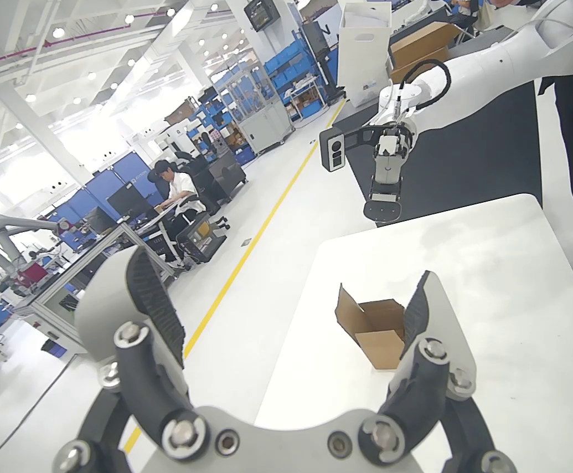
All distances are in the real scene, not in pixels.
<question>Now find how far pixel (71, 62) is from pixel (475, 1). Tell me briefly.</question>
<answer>I get 7.80 m.</answer>
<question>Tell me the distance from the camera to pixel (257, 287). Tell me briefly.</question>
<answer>Depth: 2.20 m.</answer>
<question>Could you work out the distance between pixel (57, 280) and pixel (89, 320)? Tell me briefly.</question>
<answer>Roughly 3.11 m in a straight line.</answer>
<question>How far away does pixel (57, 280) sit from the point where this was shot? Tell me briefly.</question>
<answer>The camera is 2.34 m from pixel (57, 280).</answer>
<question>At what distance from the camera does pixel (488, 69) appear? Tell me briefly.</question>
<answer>Close to 0.45 m.</answer>
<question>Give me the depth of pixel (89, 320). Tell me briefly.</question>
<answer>Close to 0.07 m.</answer>
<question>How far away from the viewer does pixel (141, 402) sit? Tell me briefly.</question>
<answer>Looks like 0.06 m.</answer>
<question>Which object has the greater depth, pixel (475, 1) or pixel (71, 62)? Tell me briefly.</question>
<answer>Looks like pixel (71, 62).</answer>
